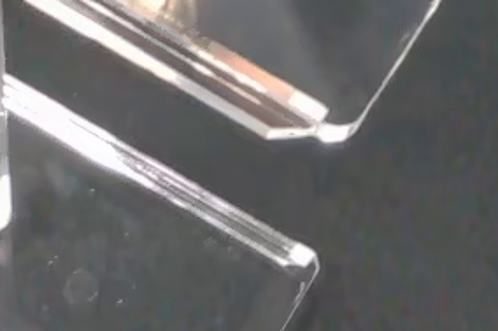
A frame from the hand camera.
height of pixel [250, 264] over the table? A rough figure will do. around 0 millimeters
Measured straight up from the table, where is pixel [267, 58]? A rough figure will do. around 186 millimeters
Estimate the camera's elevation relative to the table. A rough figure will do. around 322 millimeters
